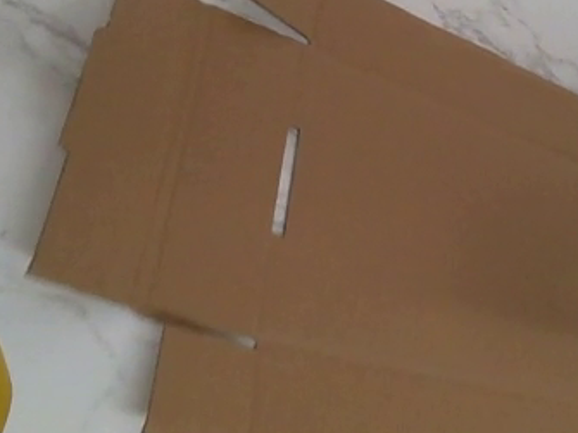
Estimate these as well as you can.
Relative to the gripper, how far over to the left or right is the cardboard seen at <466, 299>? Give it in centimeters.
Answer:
right 6.5 cm
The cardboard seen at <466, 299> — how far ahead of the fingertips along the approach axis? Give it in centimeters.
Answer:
21.7 cm
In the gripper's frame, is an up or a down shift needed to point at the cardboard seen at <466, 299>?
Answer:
down
